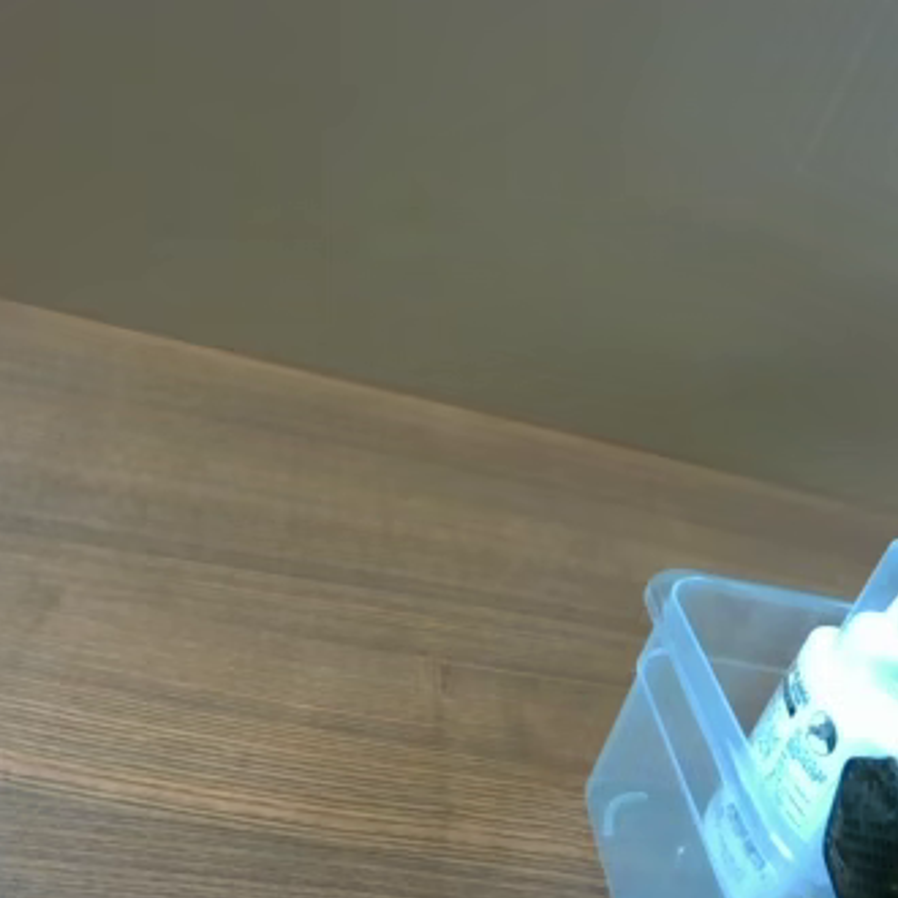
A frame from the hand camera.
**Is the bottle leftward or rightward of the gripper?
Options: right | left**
right

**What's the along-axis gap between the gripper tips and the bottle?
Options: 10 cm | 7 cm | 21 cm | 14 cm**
14 cm

